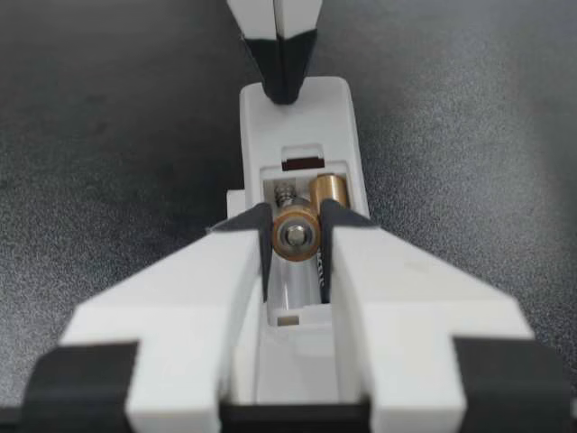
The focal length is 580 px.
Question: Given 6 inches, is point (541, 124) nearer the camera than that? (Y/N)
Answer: N

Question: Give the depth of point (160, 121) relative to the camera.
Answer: It's roughly 10.1 inches from the lens.

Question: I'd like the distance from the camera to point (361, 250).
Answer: Estimated at 3.5 inches.

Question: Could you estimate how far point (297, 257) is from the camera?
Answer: Approximately 5.1 inches.

